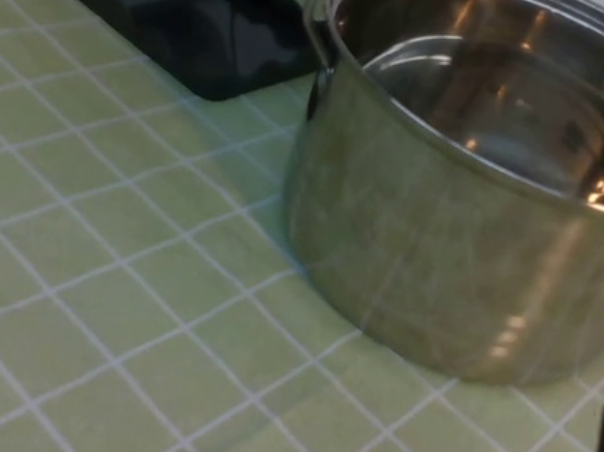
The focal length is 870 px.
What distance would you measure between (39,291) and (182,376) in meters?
0.074

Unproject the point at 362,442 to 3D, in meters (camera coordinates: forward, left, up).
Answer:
(0.379, -0.026, -0.094)

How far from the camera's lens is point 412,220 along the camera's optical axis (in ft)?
1.238

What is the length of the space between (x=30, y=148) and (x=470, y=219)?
229 mm

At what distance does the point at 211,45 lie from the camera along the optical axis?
564 millimetres

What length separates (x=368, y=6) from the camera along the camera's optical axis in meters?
0.475

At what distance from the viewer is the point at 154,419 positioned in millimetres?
357

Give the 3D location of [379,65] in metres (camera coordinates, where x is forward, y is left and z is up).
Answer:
(0.497, -0.044, 0.092)

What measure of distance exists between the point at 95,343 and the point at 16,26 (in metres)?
0.236

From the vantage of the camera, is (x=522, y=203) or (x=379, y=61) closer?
(x=522, y=203)

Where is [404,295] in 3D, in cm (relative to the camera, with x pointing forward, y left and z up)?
(40.1, -4.7, -3.2)

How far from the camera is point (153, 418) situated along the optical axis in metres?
0.357

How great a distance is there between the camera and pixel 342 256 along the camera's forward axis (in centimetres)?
41.5

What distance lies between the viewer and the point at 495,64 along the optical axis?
52.3cm

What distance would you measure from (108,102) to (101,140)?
3.4cm

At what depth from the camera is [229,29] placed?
0.587 m

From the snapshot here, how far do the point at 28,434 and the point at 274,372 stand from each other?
108mm

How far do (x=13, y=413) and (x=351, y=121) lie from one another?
0.184 m

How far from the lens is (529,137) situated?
529 millimetres
